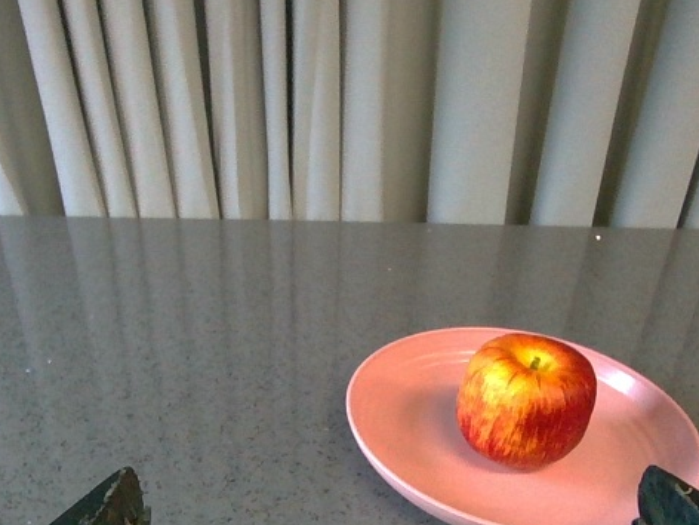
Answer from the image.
Relative to the apple, is a leftward gripper move in the camera view a move toward or away from it? away from
If the camera pans right, does the plate near (x=575, y=504) leave the frame later or earlier than whatever is at the centre right now? later
If someone looks at this photo as it is, which side, left or right, should they search for the apple? right
